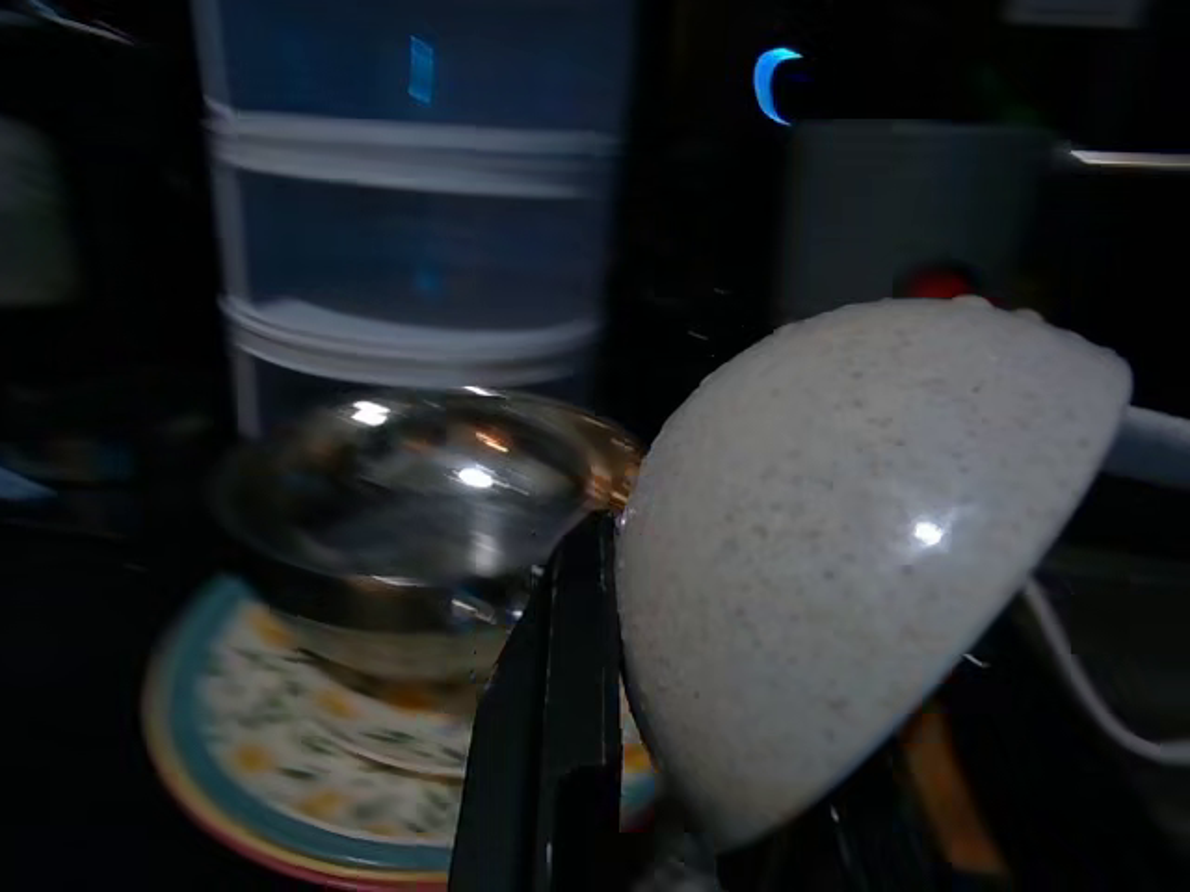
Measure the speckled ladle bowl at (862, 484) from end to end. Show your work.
Real span ≈ 5.4 cm
Opposite edges: (643, 728), (1015, 315)
Span in pixels = sqrt((1015 - 643)^2 + (728 - 315)^2) = 556 px
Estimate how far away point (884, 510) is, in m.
0.060
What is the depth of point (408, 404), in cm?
36.1
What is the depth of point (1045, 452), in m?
0.060
